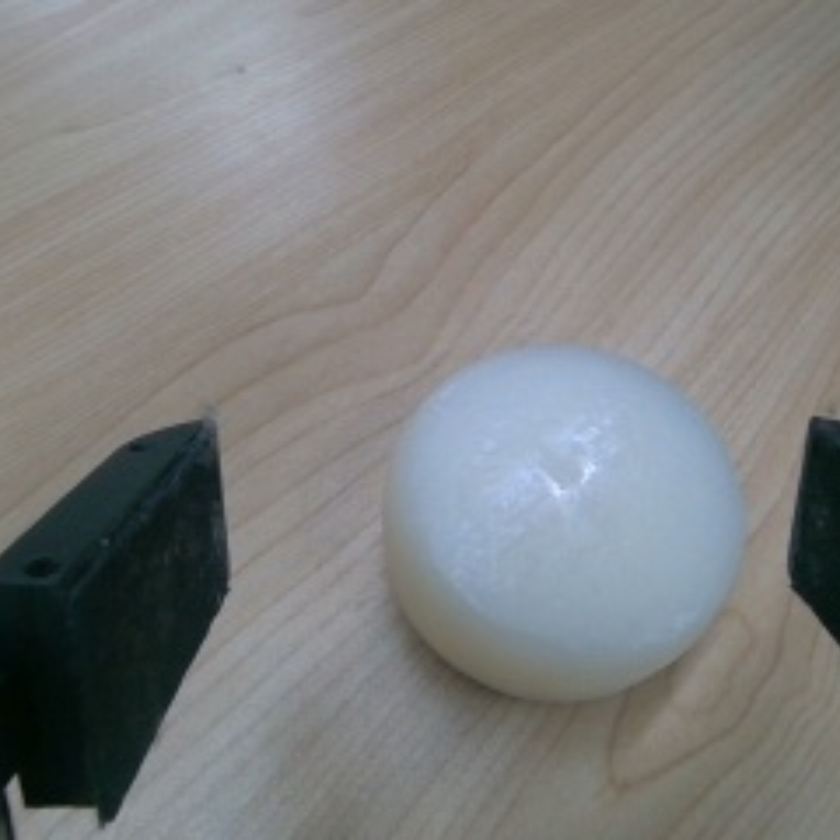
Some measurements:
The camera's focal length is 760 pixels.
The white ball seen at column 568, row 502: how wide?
A grasp on the white ball seen at column 568, row 502 requires a jaw opening of about 6.3 centimetres.
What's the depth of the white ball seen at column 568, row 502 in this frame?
The picture puts the white ball seen at column 568, row 502 at a depth of 13.0 centimetres.
